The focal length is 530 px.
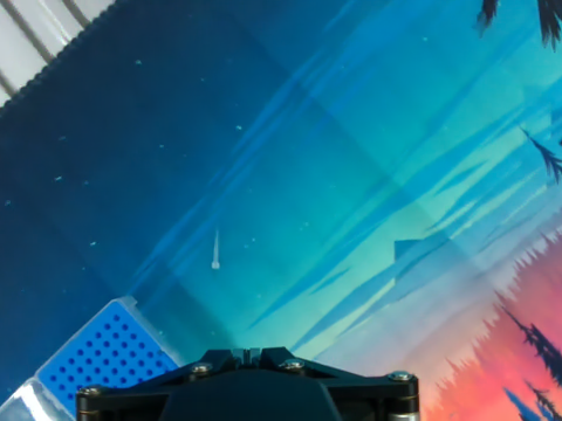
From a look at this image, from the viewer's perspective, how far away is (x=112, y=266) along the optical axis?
0.41 meters

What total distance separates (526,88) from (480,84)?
3.5cm

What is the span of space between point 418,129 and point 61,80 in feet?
0.94

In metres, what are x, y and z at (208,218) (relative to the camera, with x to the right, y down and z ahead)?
(-0.057, 0.006, 0.416)

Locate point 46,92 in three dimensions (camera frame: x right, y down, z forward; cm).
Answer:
(-18.7, -9.4, 41.6)

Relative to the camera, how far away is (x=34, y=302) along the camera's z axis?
0.41 meters

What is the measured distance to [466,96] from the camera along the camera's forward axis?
422 mm

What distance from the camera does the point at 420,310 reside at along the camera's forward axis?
0.42m

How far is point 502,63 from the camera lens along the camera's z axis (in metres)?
0.42

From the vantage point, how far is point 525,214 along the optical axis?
1.380 ft

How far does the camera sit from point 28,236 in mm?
412

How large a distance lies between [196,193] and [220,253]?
0.168ft

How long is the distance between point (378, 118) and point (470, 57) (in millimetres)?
84

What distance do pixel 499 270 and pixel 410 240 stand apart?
0.235 feet

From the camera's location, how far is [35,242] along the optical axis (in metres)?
0.41

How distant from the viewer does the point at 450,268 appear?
0.42 m

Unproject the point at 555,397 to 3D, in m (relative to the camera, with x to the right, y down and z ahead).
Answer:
(0.211, 0.144, 0.418)

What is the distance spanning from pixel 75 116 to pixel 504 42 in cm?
34.1
